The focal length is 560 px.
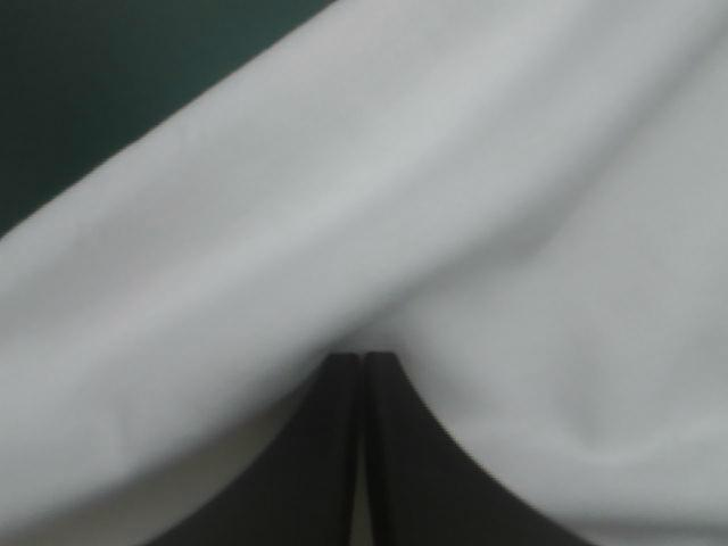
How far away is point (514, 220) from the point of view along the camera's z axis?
0.117 meters

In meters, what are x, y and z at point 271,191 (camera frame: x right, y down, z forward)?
(-0.018, -0.011, 0.114)

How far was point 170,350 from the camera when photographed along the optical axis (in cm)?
11.1

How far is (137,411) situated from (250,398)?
22 millimetres

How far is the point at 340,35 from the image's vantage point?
114 mm

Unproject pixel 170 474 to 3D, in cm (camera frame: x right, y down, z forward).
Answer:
(-3.9, 4.7, 11.6)

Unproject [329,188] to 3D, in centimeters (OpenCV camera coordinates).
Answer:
(-0.6, -1.2, 11.4)

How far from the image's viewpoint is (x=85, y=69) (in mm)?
113

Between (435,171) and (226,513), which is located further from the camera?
(435,171)

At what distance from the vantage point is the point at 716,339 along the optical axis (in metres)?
0.122

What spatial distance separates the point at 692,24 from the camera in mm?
115

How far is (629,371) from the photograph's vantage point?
12.2 centimetres

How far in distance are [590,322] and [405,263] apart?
43 millimetres

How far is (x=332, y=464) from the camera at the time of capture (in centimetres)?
7.6

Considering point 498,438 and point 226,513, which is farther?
point 498,438

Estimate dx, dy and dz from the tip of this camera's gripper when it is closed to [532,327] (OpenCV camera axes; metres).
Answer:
(0.036, -0.014, 0.001)

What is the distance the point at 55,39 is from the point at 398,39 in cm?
6.8

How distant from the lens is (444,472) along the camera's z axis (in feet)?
0.242

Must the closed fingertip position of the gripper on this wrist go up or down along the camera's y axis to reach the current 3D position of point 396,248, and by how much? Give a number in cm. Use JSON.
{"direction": "up", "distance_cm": 3.1}

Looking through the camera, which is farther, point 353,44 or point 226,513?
point 353,44

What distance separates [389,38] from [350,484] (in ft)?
0.279

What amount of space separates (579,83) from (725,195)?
0.040 meters

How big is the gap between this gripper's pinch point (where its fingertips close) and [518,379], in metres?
0.033

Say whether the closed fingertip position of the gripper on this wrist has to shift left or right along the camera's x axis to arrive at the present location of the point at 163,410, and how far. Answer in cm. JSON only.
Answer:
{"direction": "left", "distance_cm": 4.0}

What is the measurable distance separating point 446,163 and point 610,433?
0.069 meters
